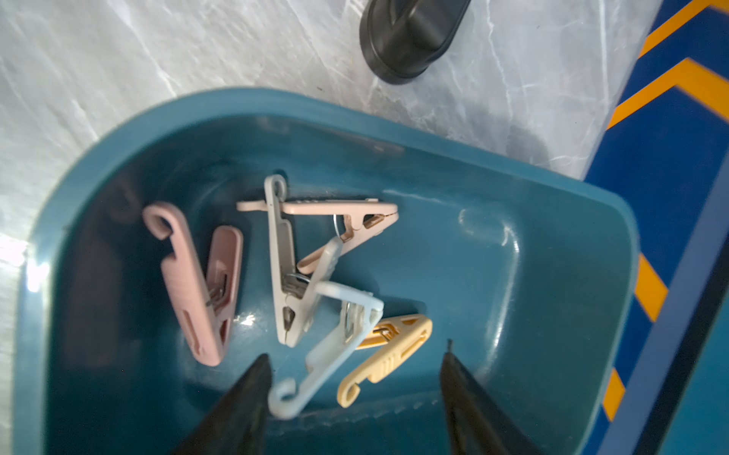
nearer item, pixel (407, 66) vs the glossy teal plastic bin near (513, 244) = pixel (407, 66)
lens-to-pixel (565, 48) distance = 189 mm
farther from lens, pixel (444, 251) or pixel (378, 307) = pixel (444, 251)
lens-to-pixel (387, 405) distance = 170 mm
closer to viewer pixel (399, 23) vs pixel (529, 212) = pixel (399, 23)
